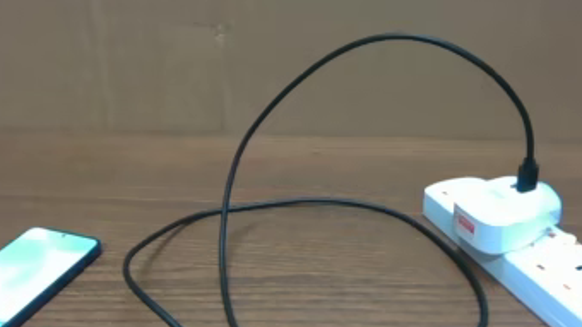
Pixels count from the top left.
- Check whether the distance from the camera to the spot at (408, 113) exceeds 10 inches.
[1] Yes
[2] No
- 1
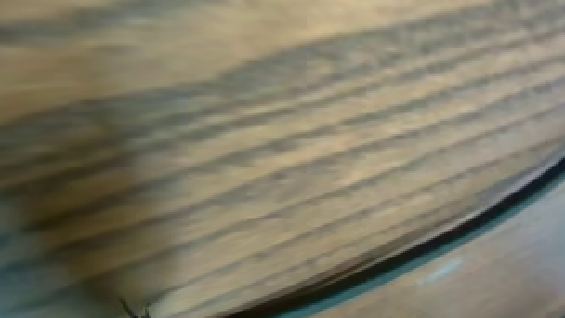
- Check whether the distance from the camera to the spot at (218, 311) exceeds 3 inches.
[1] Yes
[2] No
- 1
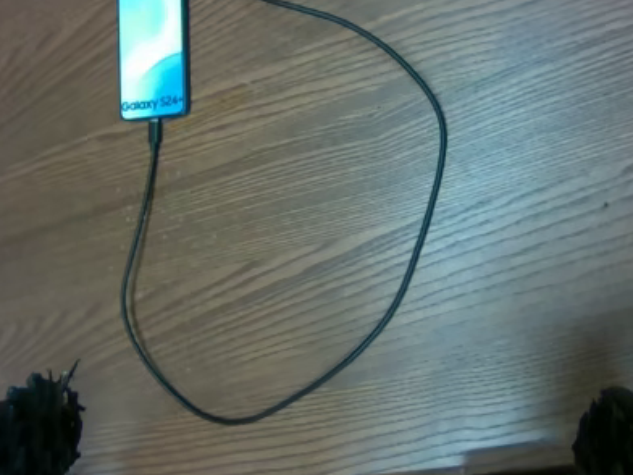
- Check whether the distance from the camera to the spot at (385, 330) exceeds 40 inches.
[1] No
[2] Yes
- 1
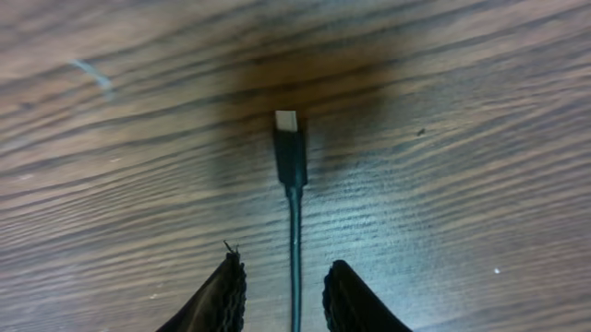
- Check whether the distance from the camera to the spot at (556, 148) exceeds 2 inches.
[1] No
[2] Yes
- 2
